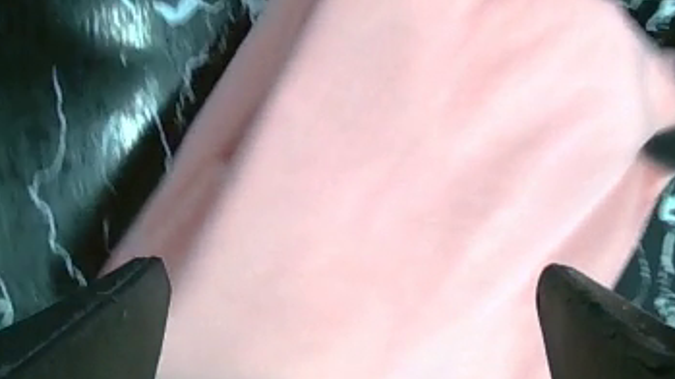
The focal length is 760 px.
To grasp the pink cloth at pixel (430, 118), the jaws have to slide right.
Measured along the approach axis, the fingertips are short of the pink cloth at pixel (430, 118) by 0.119 m.
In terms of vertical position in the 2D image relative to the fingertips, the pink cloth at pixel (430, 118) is further up.
